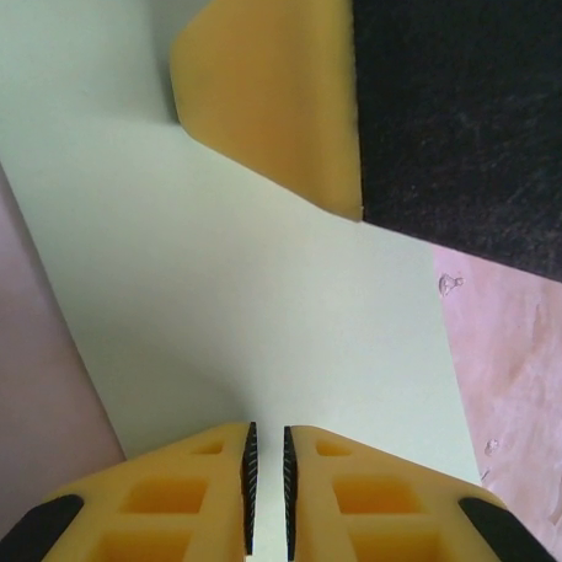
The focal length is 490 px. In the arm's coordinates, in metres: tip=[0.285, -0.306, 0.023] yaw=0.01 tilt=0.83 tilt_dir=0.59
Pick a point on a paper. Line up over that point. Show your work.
Paper: at (219, 300)
Going straight down, the gripper lands at: (250, 438)
Gap right in the image ≈ -0.008 m
Gap up in the image ≈ 0.028 m
Image right, in the arm's axes = (cos(yaw), sin(yaw)) = (cos(0.01), sin(0.01)) = (1.000, 0.010)
Image up, in the arm's axes = (-sin(yaw), cos(yaw)) = (-0.010, 1.000)
Move = gap right * image right + gap up * image up = -0.008 * (1.000, 0.010) + 0.028 * (-0.010, 1.000) = (-0.008, 0.028) m
Target = tip + move = (0.285, -0.306) + (-0.008, 0.028) = (0.277, -0.278) m
Length of the move = sqrt((-0.008)^2 + 0.028^2) = 0.029 m
Lined up already (within 0.02 m)? 0.029 >= 0.02, so no
